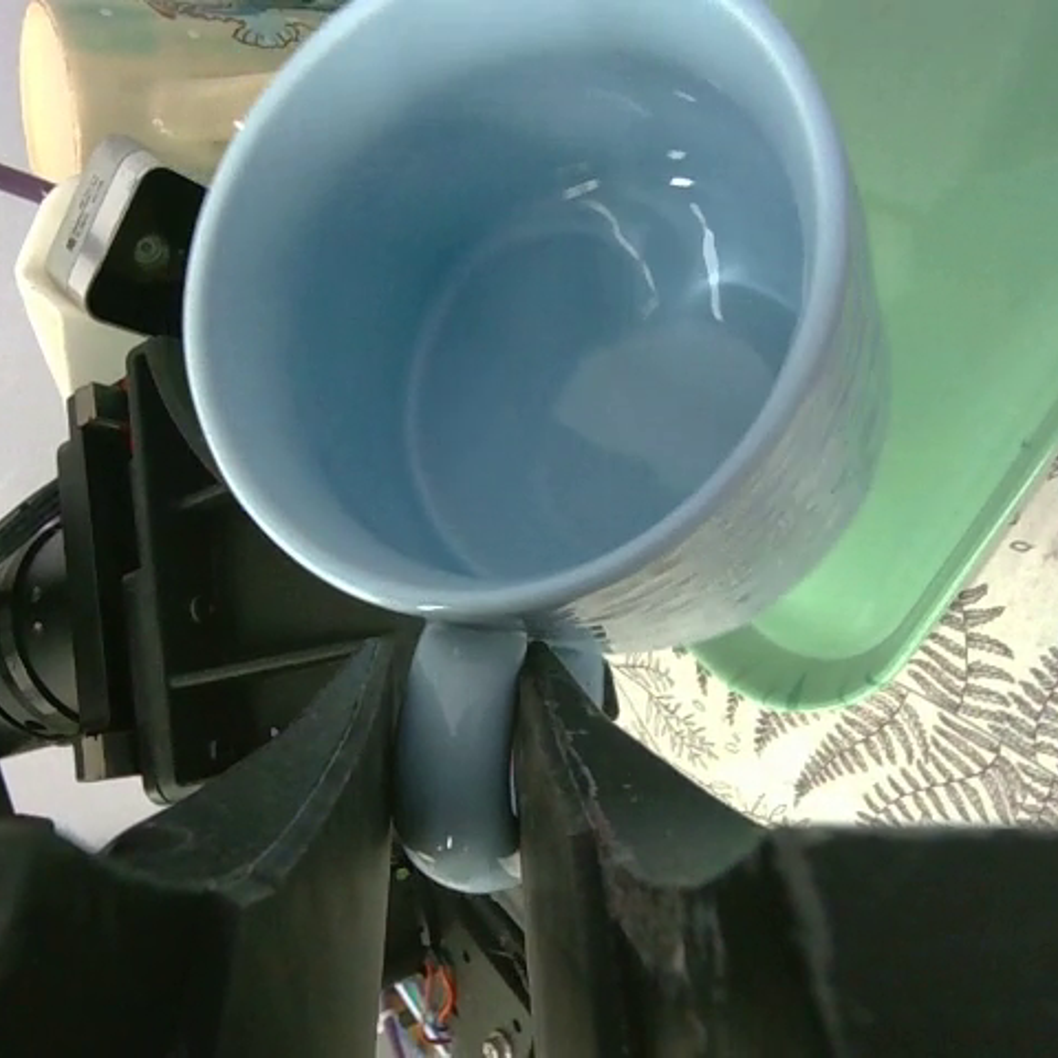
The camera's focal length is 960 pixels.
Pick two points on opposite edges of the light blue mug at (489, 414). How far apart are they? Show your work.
Real size ≈ 8.3 cm
Edges: (262, 524), (861, 234)
Size in the image = √((861 - 262)² + (524 - 234)²) = 666 px
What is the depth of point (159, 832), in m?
0.074
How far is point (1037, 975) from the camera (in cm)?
3.0
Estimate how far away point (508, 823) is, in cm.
12.5
